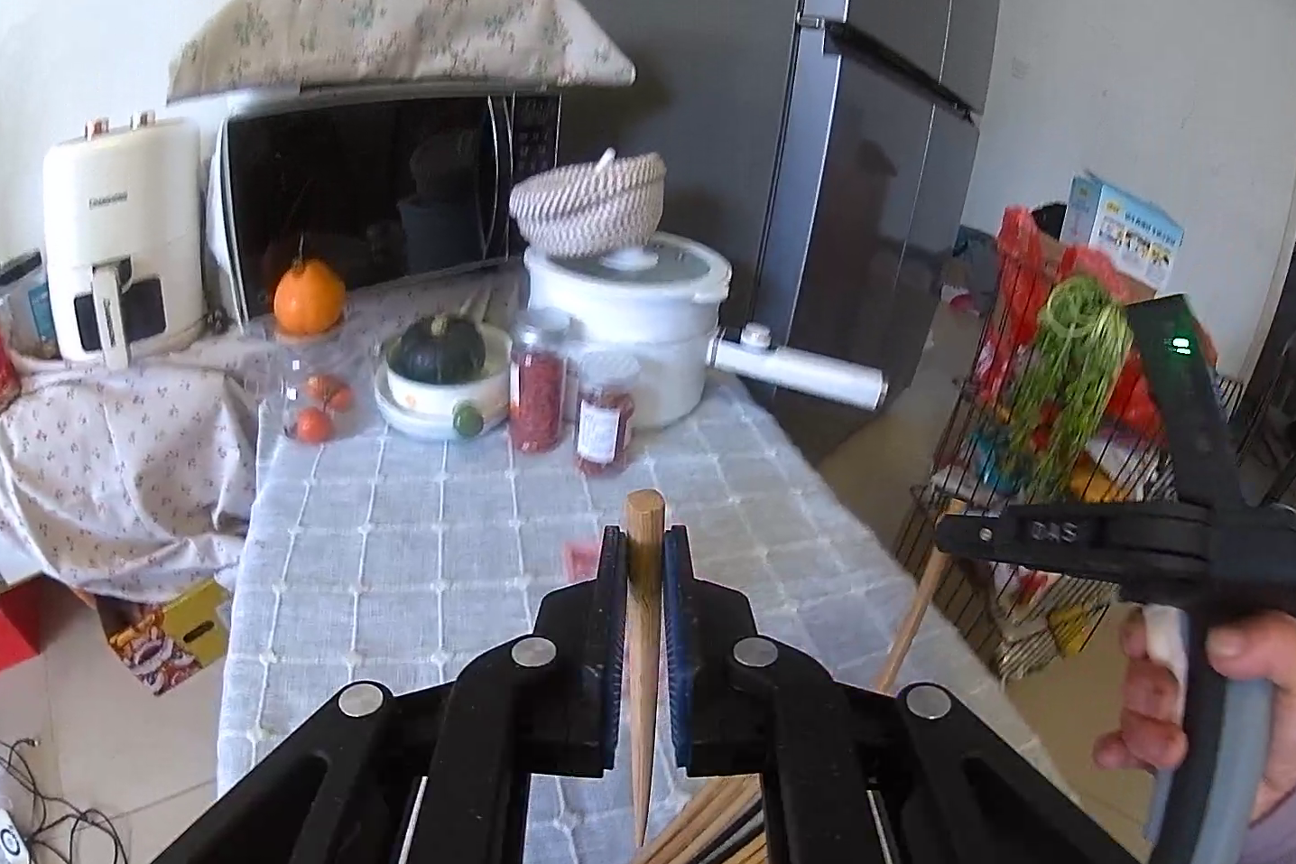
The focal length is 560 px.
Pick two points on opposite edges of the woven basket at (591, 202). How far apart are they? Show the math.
Actual span ~ 16.7 cm
Edge pixels: (518, 227), (664, 185)
Apparent span = sqrt((664 - 518)**2 + (227 - 185)**2) = 152 px
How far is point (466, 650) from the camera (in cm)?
38.5
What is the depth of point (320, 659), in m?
0.35
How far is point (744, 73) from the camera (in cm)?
67.8
